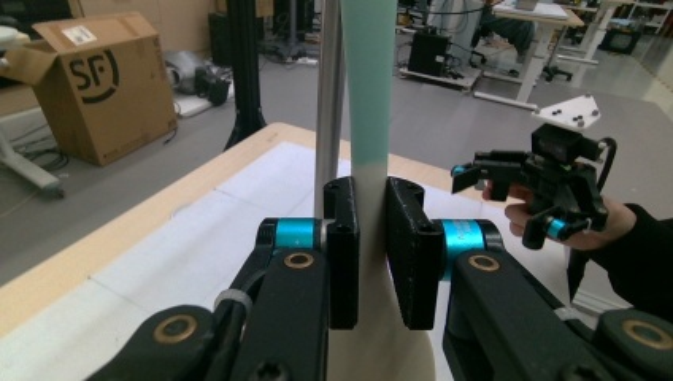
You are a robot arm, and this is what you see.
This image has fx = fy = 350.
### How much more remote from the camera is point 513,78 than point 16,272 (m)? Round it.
about 2.30 metres

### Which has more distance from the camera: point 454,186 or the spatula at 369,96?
point 454,186

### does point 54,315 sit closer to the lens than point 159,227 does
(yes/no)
yes

